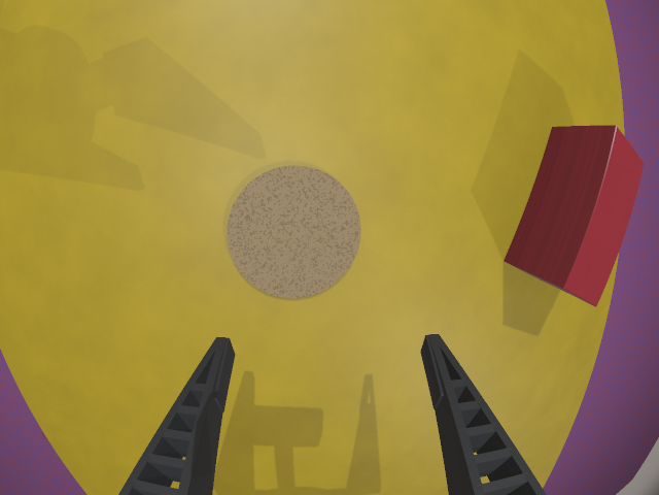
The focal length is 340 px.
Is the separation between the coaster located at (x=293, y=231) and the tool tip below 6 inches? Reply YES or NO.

YES

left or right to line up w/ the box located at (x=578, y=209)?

right

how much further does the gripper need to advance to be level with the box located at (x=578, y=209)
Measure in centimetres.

8.6 centimetres

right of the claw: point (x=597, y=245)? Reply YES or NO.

YES

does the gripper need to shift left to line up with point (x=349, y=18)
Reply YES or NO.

NO

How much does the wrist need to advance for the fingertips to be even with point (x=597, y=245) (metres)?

0.066 metres

